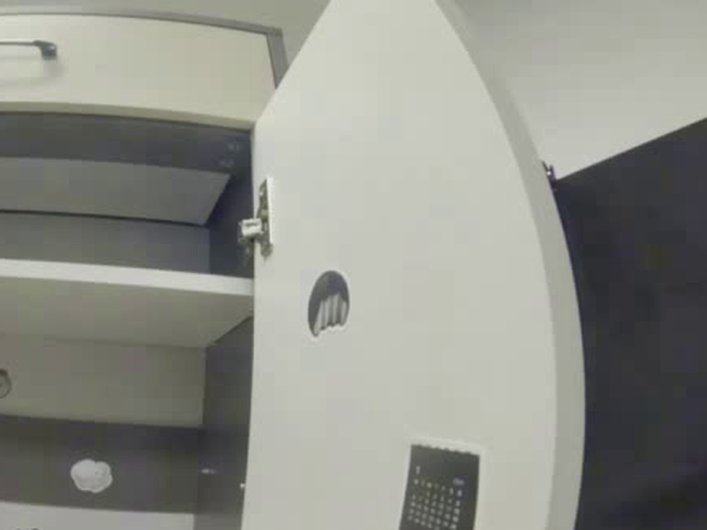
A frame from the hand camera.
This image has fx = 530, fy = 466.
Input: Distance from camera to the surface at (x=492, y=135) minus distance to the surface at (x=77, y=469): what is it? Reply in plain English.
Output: Around -0.309 m, I think.
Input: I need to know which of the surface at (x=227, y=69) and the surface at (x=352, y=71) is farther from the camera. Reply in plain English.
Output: The surface at (x=227, y=69).
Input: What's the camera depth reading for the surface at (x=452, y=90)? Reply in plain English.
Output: Somewhere near 0.191 m.
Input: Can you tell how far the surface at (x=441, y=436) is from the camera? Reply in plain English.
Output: It's 0.166 m away.
